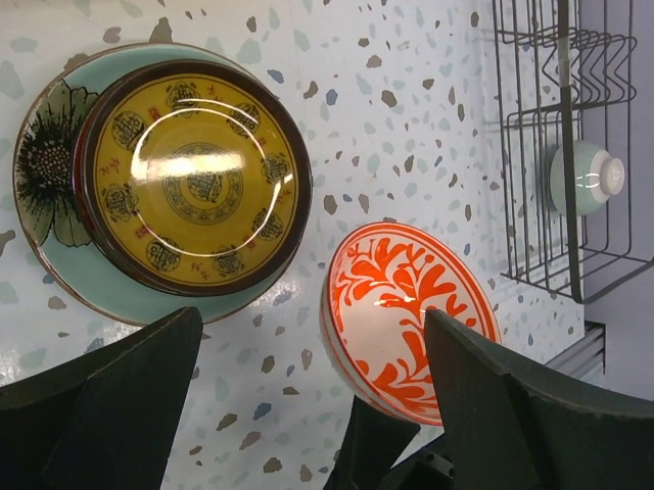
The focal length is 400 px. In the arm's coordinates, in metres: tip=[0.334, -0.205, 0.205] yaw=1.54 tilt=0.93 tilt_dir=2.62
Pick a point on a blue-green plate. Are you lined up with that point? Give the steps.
Blue-green plate: at (57, 237)
Going straight down, the gripper lands at: (204, 273)
Gap right in the image: about -0.082 m
Gap up in the image: about 0.024 m
Image right, in the arm's axes = (cos(yaw), sin(yaw)) = (cos(1.54), sin(1.54)) = (0.031, 1.000)
Image up, in the arm's axes = (-sin(yaw), cos(yaw)) = (-1.000, 0.031)
Move = gap right * image right + gap up * image up = -0.082 * (0.031, 1.000) + 0.024 * (-1.000, 0.031) = (-0.027, -0.081) m
Target = tip + move = (0.334, -0.205) + (-0.027, -0.081) = (0.307, -0.286) m
Distance to move = sqrt((-0.027)^2 + (-0.081)^2) = 0.085 m
Lined up (within 0.02 m)? 0.085 >= 0.02, so no
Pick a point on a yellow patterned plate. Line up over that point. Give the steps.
Yellow patterned plate: at (194, 170)
Going straight down, the gripper lands at: (204, 273)
Gap right in the image: about -0.005 m
Gap up in the image: about 0.069 m
Image right, in the arm's axes = (cos(yaw), sin(yaw)) = (cos(1.54), sin(1.54)) = (0.031, 1.000)
Image up, in the arm's axes = (-sin(yaw), cos(yaw)) = (-1.000, 0.031)
Move = gap right * image right + gap up * image up = -0.005 * (0.031, 1.000) + 0.069 * (-1.000, 0.031) = (-0.069, -0.003) m
Target = tip + move = (0.334, -0.205) + (-0.069, -0.003) = (0.265, -0.208) m
Distance to move = sqrt((-0.069)^2 + (-0.003)^2) = 0.069 m
Lined up before the move (within 0.02 m)? 0.069 >= 0.02, so no
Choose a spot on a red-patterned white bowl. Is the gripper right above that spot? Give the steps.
Red-patterned white bowl: at (391, 273)
Going straight down, the gripper lands at: (204, 273)
Gap right in the image: about 0.097 m
Gap up in the image: about 0.003 m
Image right, in the arm's axes = (cos(yaw), sin(yaw)) = (cos(1.54), sin(1.54)) = (0.031, 1.000)
Image up, in the arm's axes = (-sin(yaw), cos(yaw)) = (-1.000, 0.031)
Move = gap right * image right + gap up * image up = 0.097 * (0.031, 1.000) + 0.003 * (-1.000, 0.031) = (0.000, 0.097) m
Target = tip + move = (0.334, -0.205) + (0.000, 0.097) = (0.334, -0.108) m
Distance to move = sqrt(0.000^2 + 0.097^2) = 0.097 m
Lined up (within 0.02 m)? 0.097 >= 0.02, so no
